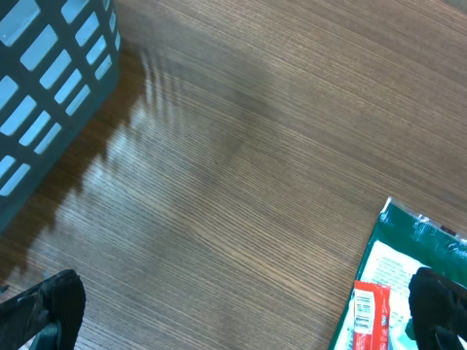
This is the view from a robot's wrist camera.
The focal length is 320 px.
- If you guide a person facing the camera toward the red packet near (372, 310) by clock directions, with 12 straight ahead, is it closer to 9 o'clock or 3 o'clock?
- 9 o'clock
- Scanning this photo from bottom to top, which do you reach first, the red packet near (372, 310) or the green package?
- the red packet
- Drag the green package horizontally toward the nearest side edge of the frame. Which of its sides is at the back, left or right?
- left
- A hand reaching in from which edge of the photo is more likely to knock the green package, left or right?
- right
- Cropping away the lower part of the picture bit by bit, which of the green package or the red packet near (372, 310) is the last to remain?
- the green package
